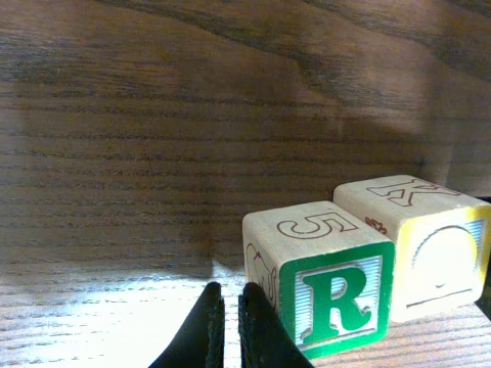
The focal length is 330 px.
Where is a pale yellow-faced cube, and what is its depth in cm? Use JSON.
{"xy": [437, 223], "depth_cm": 8.3}
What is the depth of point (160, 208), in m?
0.09
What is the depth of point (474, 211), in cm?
8.5
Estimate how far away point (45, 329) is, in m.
0.10
